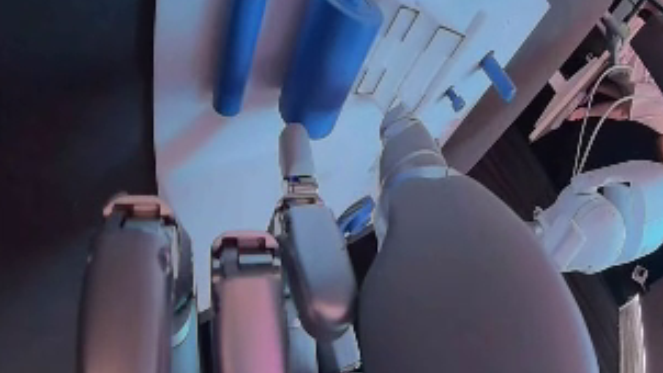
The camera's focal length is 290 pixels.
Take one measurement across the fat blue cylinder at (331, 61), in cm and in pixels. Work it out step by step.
Real span: about 3.3 cm
Endpoints: (292, 42), (359, 74)
Span in pixels = sqrt((359 - 292)^2 + (74 - 42)^2) = 74 px
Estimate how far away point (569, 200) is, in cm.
34.6
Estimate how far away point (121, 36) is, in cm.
8.0
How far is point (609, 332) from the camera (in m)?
1.904
